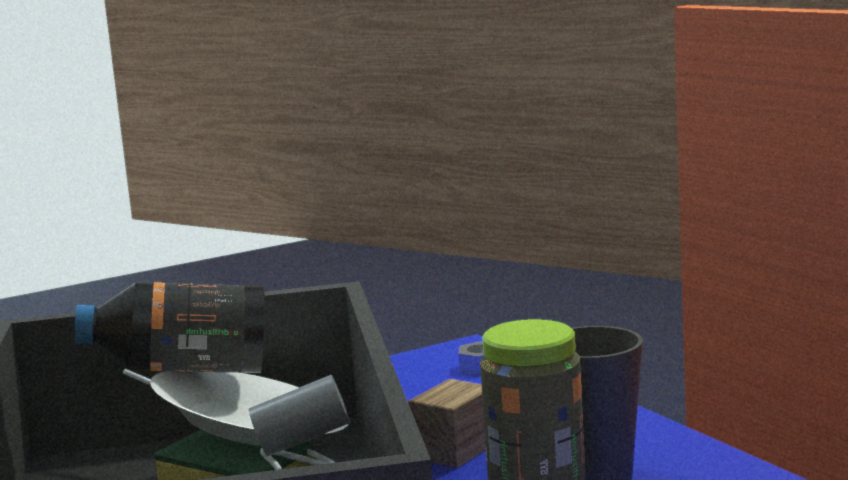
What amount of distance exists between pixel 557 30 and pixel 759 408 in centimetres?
359.3

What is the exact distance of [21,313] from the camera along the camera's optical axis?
16.552ft

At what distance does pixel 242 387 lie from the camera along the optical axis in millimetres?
1076

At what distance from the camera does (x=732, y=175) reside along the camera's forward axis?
4.621 feet

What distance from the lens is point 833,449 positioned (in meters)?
1.349

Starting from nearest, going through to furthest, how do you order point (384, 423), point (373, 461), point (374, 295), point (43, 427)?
point (373, 461) → point (384, 423) → point (43, 427) → point (374, 295)

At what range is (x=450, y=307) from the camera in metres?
4.715

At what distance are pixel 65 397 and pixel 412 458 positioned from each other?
0.458 m

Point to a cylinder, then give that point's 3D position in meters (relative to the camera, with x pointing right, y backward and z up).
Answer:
(298, 415), at (-0.085, -0.911, -0.118)

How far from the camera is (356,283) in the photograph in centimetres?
114.3

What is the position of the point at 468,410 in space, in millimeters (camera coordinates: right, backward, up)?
(35, -1053, -133)

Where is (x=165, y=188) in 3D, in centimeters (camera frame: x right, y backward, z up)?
(-121.9, -637.1, 24.3)

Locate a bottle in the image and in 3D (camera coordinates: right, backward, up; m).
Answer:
(179,327), at (-0.183, -1.013, -0.066)

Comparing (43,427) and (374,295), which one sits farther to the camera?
(374,295)

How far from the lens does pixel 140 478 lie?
42.01 inches

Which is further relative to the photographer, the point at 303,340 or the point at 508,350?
the point at 303,340

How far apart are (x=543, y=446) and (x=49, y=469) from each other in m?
0.431

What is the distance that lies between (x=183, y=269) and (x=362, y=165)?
84.9cm

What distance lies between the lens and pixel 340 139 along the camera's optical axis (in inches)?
222.31
